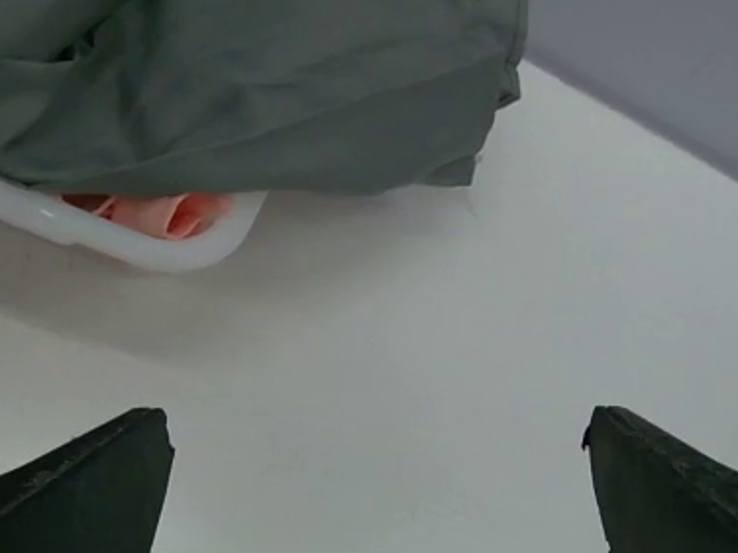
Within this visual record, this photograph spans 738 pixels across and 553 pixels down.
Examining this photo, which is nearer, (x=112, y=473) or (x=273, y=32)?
(x=112, y=473)

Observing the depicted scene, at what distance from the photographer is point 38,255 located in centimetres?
40.5

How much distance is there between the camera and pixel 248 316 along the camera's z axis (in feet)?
1.41

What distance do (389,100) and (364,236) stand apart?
0.422 feet

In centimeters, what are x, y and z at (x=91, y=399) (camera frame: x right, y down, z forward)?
(-14.0, 6.2, 38.3)

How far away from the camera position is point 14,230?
40.7 cm

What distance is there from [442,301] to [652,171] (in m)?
0.23

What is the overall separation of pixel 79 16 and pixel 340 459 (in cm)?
24.6

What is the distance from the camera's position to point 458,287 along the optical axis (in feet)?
1.58

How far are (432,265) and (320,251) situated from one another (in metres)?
0.07

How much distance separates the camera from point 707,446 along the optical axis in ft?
1.61

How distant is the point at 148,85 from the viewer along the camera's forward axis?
0.34m

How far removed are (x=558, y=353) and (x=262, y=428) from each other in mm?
200

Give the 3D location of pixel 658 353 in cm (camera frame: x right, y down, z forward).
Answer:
(20.0, 5.3, 51.1)

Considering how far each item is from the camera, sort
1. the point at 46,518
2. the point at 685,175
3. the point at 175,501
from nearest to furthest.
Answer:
the point at 46,518
the point at 175,501
the point at 685,175

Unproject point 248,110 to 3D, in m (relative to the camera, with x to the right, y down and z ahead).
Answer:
(-0.050, -0.069, 0.325)

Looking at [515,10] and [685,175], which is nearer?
[515,10]

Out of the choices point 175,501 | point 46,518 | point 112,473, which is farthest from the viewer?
point 175,501

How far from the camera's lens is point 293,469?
0.40 meters

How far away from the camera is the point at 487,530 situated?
0.42 meters

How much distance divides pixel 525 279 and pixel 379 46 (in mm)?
202

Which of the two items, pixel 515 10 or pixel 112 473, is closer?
pixel 112 473

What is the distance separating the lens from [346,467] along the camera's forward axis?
0.41 m
